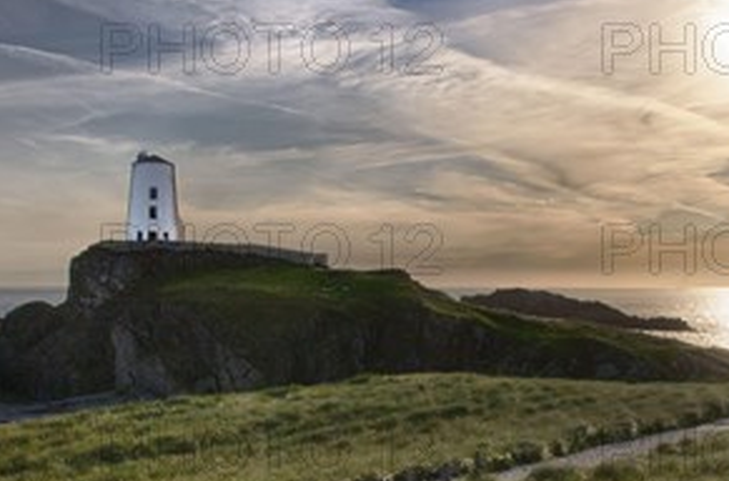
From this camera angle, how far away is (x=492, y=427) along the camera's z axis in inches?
1027

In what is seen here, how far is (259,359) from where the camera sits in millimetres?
59428

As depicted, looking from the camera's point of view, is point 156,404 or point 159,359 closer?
point 156,404

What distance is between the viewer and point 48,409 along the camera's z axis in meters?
55.7

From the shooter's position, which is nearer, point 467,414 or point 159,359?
point 467,414

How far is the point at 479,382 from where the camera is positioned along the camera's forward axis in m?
36.3

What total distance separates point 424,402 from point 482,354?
106 ft

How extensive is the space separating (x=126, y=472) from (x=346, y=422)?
913 cm

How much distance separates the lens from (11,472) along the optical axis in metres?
21.8

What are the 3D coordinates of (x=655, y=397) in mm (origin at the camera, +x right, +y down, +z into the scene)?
(12511, 6858, 33938)

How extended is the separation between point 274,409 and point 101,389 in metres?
41.8

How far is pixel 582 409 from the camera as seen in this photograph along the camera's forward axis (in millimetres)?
29428

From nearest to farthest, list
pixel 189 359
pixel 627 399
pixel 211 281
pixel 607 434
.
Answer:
pixel 607 434 → pixel 627 399 → pixel 189 359 → pixel 211 281

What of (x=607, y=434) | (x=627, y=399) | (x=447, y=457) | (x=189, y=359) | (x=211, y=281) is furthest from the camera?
(x=211, y=281)

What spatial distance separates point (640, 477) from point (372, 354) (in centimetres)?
4541

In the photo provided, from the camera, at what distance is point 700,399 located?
33259 mm

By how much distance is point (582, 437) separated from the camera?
24.5m

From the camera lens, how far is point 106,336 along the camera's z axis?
228 ft

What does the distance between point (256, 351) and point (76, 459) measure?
36.9 metres

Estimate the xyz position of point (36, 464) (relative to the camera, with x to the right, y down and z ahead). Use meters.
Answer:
(-9.65, 6.63, 22.47)

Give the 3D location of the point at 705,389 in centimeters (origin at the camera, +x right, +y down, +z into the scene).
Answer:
(1626, 724, 3770)

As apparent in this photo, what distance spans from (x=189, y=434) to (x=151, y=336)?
4035 cm

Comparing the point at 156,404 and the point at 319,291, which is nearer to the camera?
the point at 156,404
